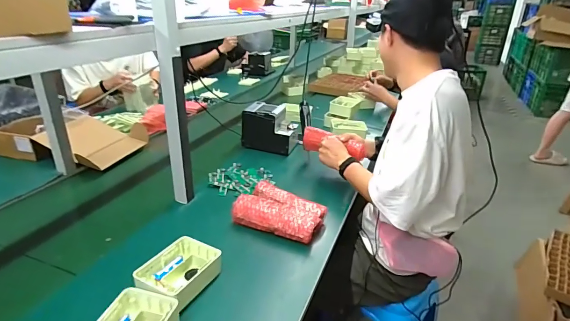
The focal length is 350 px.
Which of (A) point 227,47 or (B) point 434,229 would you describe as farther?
(A) point 227,47

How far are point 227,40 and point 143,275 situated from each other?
213.4 centimetres

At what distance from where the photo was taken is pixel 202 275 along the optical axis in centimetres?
68.3

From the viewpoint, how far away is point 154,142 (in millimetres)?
1331

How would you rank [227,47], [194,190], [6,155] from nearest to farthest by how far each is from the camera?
[194,190], [6,155], [227,47]

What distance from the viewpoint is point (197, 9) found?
3.075 ft

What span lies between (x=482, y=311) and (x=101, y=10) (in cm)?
191.8

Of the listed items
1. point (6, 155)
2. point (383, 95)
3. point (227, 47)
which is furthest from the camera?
point (227, 47)

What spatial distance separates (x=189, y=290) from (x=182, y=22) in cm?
61.6

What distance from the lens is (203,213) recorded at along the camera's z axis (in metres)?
0.914

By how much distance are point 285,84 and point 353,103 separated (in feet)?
2.516

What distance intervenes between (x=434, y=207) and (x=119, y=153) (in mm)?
1033

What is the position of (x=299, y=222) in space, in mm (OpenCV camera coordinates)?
(35, 148, 833)

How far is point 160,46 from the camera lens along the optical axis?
0.801m

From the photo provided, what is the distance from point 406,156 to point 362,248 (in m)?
0.355

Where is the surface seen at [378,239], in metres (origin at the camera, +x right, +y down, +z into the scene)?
(0.267, 0.228, 1.011)

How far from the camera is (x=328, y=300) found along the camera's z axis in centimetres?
122.1

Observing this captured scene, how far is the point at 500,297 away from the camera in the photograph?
1663mm

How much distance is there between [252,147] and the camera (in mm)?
1308

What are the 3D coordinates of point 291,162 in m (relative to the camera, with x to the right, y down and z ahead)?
(0.023, 0.006, 1.240)

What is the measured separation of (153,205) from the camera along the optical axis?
120.4 centimetres

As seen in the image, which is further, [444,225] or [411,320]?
[411,320]

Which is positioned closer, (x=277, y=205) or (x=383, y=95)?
(x=277, y=205)
